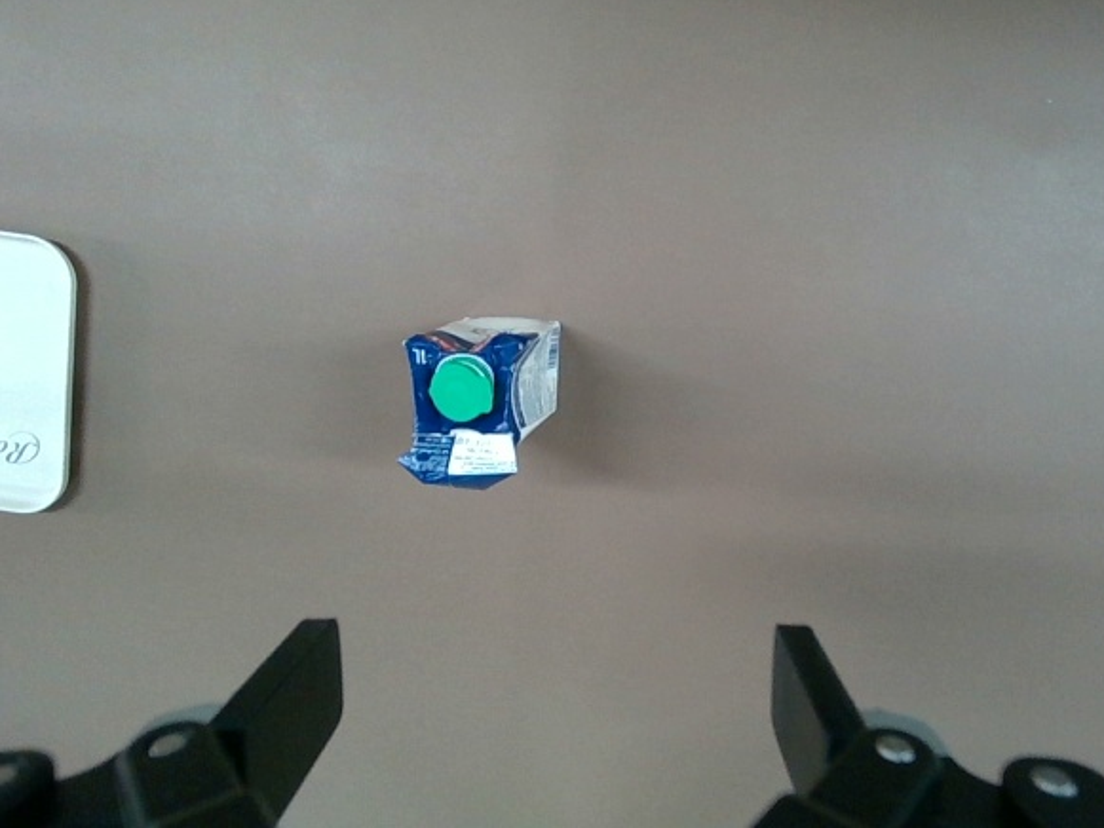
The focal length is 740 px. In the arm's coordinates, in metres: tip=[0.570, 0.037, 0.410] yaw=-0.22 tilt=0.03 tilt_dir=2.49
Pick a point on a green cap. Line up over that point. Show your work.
Green cap: pixel (462, 382)
Where the gripper would land: (607, 397)
Gap right in the image ≈ -0.067 m
Gap up in the image ≈ 0.036 m
Image right, in the arm's axes = (cos(yaw), sin(yaw)) = (cos(-0.22), sin(-0.22)) = (0.976, -0.218)
Image up, in the arm's axes = (-sin(yaw), cos(yaw)) = (0.218, 0.976)
Move = gap right · image right + gap up · image up = -0.067 · (0.976, -0.218) + 0.036 · (0.218, 0.976) = (-0.058, 0.050) m
Target = tip + move = (0.570, 0.037) + (-0.058, 0.050) = (0.512, 0.087) m
Distance to move = √((-0.058)² + 0.050²) = 0.077 m
Lined up before moving (within 0.02 m)? 0.077 ≥ 0.02, so no
